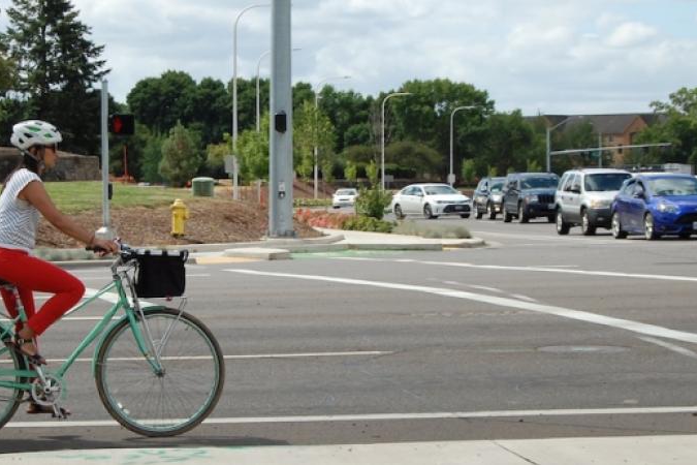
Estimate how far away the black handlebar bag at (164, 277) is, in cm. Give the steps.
Edge pixels: (136, 274), (186, 274)
Real size ≈ 25.6 cm
Size in pixels = 186 − 136 = 50 px
Focal length ≈ 1470 px
Depth = focal length × real size ÷ size in pixels = 1470 × 25.6 ÷ 50 = 752.6 cm
